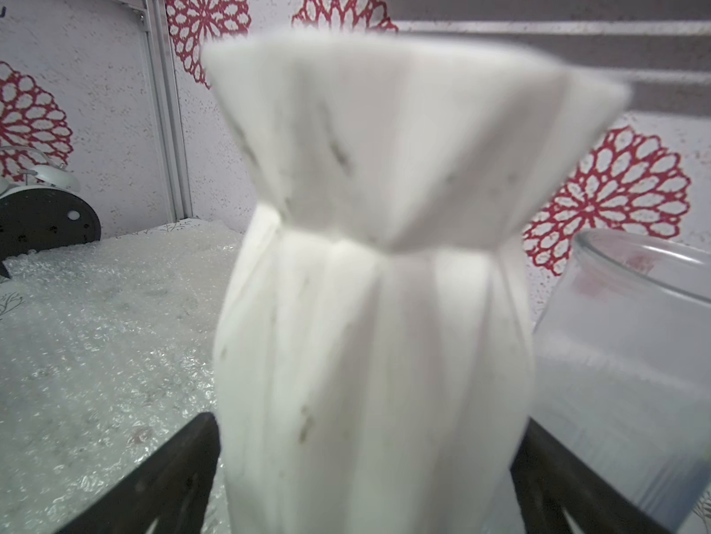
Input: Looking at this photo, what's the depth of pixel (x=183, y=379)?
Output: 29.3 centimeters.
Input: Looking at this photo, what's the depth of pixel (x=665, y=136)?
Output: 29.3 centimeters.
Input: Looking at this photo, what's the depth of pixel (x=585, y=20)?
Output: 29.3 centimeters.
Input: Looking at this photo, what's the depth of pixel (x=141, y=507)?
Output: 6.6 centimeters.
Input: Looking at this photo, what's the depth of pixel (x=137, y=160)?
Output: 60.6 centimeters.
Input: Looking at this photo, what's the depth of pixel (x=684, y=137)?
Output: 28.7 centimeters.
